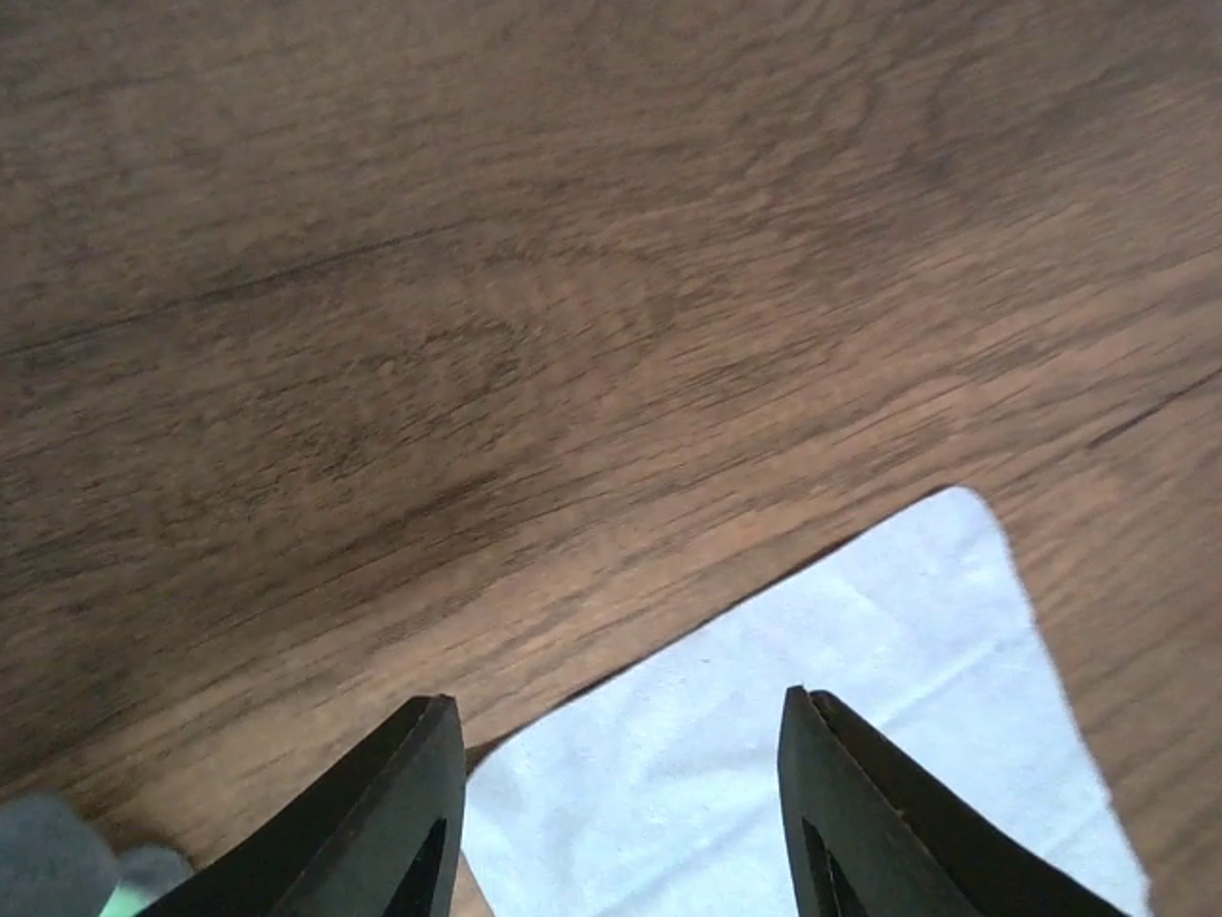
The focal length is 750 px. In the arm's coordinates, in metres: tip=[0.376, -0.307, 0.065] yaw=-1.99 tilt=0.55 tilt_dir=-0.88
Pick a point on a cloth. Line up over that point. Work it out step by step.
Cloth: pixel (625, 807)
Spot straight below the gripper: (551, 655)
Offset right in the picture ≈ 0.015 m
Offset up in the picture ≈ -0.032 m
Picture right, in the arm's axes = (cos(yaw), sin(yaw)) = (cos(-1.99), sin(-1.99)) = (-0.407, -0.913)
Picture up, in the arm's axes = (-sin(yaw), cos(yaw)) = (0.913, -0.407)
Move = offset right * picture right + offset up * picture up = 0.015 * (-0.407, -0.913) + (-0.032) * (0.913, -0.407) = (-0.035, -0.001) m
Goal = tip + move = (0.376, -0.307) + (-0.035, -0.001) = (0.341, -0.308) m
Distance to move = sqrt((-0.035)^2 + (-0.001)^2) = 0.035 m
Already lined up (within 0.02 m)? 0.035 >= 0.02, so no
